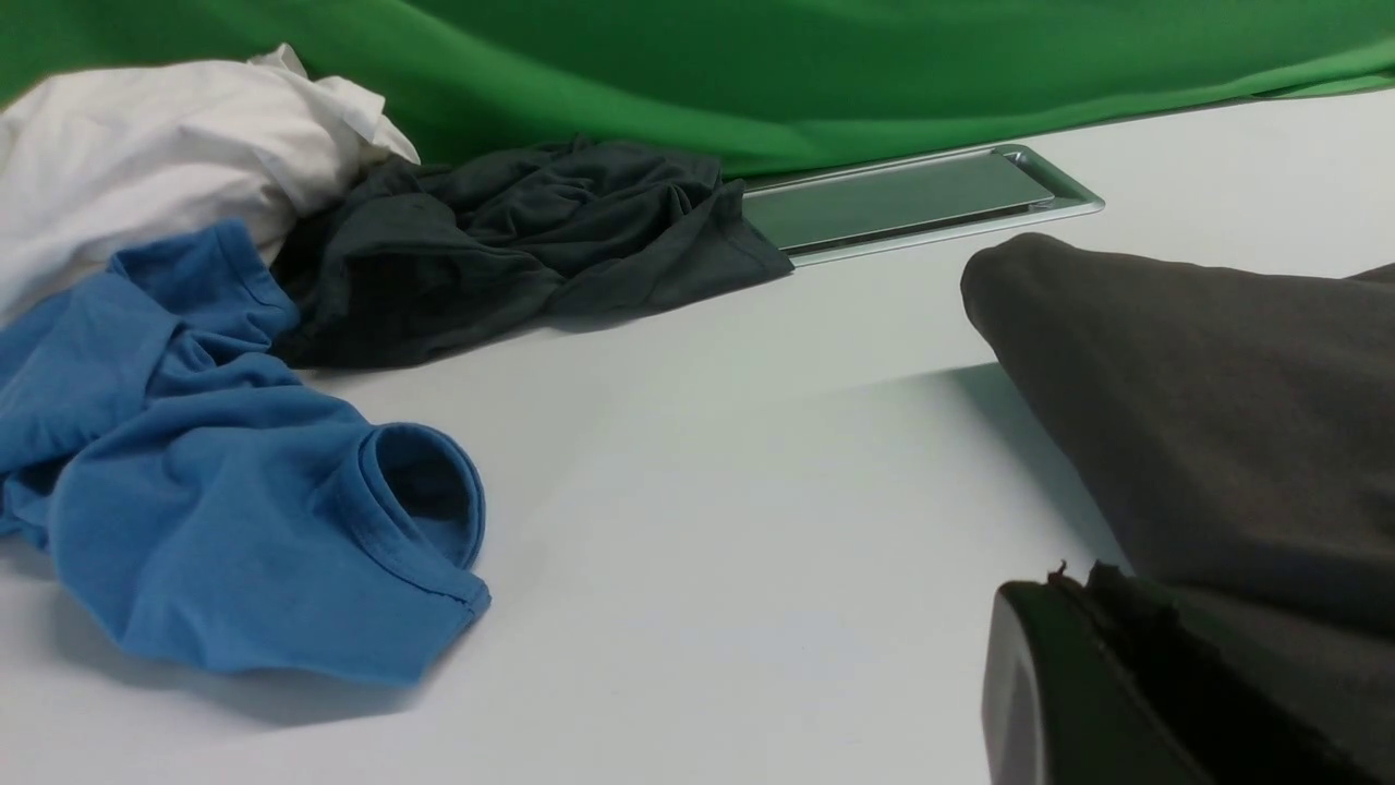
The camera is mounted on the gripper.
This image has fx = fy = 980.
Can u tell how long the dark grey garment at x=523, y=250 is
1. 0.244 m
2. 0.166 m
1
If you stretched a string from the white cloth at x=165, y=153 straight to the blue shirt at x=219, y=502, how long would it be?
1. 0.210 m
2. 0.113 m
1
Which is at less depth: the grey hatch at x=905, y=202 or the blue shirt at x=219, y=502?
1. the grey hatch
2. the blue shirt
2
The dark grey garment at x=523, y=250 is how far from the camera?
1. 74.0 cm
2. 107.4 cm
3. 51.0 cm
3
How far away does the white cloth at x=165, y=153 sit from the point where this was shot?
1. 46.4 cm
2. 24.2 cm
1
